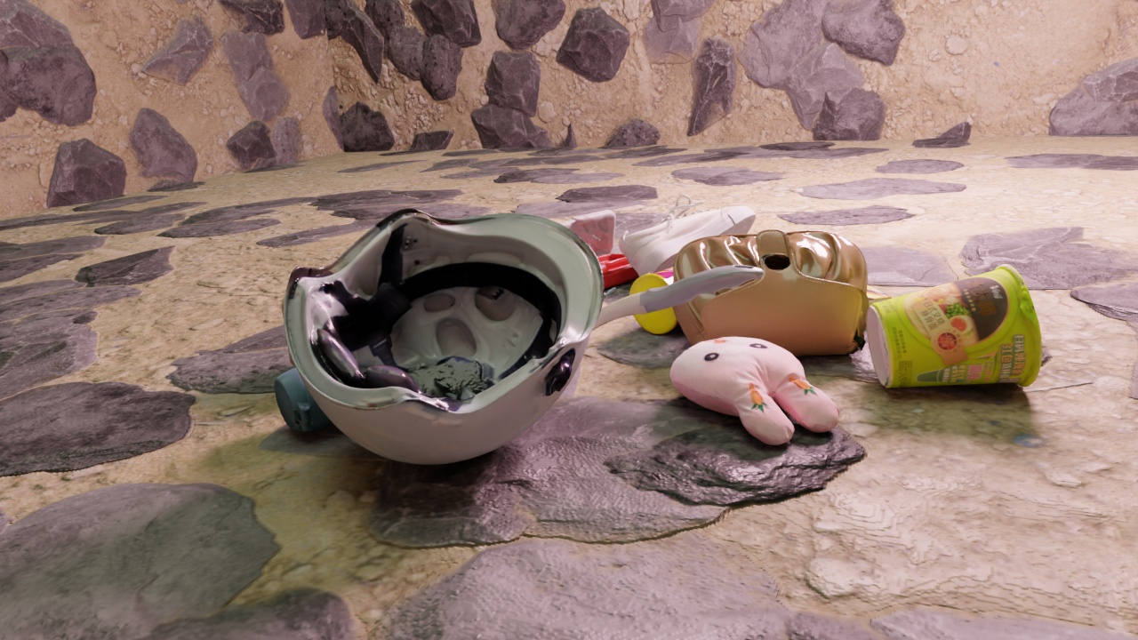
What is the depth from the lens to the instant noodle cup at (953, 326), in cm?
74.3
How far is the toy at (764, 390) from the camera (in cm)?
72.6
